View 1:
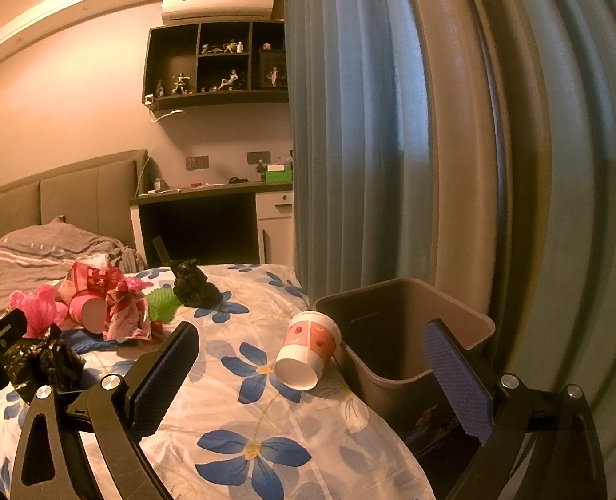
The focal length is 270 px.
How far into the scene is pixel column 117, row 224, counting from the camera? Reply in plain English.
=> Its depth is about 145.0 centimetres.
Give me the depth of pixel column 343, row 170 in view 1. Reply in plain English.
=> Maybe 88.4 centimetres.
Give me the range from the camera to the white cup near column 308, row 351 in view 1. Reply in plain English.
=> Maybe 28.4 centimetres.
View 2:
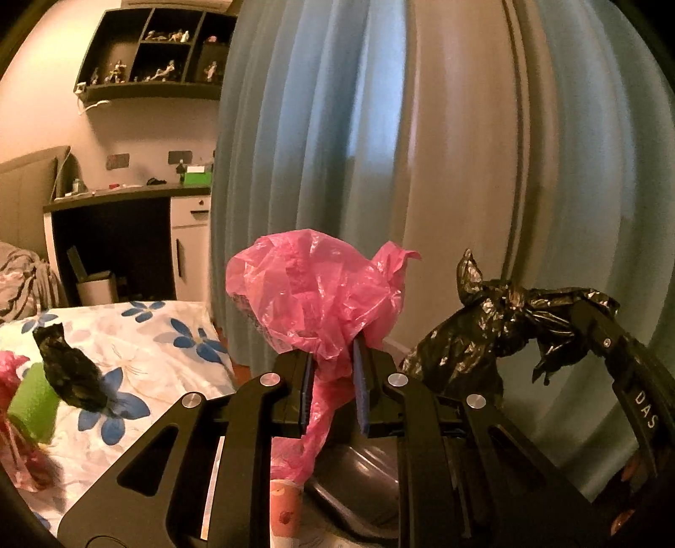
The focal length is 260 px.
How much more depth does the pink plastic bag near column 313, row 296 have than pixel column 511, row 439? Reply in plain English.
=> Approximately 6.5 centimetres.
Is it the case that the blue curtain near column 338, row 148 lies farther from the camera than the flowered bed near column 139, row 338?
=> yes
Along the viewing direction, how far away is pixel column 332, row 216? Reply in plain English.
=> Estimated at 61.2 centimetres.
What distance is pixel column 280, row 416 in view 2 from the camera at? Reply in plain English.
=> 6.5 centimetres or so.
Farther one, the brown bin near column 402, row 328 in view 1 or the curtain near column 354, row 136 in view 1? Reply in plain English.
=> I think the curtain.
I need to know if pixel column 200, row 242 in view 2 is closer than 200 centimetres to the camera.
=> yes
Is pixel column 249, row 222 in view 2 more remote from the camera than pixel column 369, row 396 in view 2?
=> yes
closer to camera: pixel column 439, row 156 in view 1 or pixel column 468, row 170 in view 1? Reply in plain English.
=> Pretty sure it's pixel column 468, row 170 in view 1.
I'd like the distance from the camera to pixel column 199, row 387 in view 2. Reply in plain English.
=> Somewhere near 24.4 centimetres.
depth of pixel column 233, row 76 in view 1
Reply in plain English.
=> It's roughly 156.0 centimetres from the lens.
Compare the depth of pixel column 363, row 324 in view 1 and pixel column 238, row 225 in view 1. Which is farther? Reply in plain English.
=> The more distant is pixel column 238, row 225 in view 1.
